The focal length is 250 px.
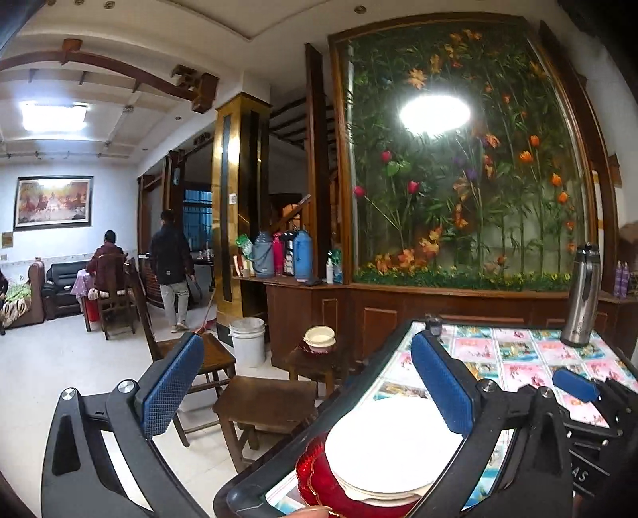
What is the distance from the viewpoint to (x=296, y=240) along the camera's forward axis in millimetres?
1872

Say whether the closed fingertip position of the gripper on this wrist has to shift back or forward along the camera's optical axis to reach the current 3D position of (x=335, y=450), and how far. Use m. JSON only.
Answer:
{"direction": "forward", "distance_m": 0.072}

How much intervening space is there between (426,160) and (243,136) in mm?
1679

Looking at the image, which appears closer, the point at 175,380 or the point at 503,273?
the point at 175,380

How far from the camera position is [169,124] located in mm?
2885

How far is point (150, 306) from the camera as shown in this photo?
141.16 inches

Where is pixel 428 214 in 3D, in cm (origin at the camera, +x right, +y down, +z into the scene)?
(76.8, -29.6, 139.5)

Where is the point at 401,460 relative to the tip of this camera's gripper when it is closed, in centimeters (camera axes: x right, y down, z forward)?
(9.6, 16.6, 4.2)

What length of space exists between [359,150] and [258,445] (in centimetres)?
194.6

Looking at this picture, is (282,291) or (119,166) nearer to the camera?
(282,291)

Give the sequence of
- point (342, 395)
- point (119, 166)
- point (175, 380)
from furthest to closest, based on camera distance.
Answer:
point (119, 166) → point (342, 395) → point (175, 380)

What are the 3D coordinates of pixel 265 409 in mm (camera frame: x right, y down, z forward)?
(-148, 534, 764)

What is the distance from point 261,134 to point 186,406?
8.216 feet

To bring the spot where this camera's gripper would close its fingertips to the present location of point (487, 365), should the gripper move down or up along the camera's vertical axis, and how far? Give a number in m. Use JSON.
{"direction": "down", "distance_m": 0.225}

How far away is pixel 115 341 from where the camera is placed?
82.20 inches

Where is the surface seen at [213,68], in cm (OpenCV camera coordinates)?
(-92.5, -191.3, 174.6)

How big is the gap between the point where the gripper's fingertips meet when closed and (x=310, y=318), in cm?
157.6

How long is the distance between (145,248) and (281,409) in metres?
4.609

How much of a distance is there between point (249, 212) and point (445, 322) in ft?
6.361

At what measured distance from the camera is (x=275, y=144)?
168.63 inches

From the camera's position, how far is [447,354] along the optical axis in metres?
0.082

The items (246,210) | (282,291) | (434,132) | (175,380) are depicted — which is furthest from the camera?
(246,210)

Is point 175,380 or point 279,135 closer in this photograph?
point 175,380

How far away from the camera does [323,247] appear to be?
1821mm

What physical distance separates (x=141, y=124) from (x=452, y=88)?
396.2cm

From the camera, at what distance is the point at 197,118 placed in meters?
2.682

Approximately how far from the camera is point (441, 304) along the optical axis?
1319 mm
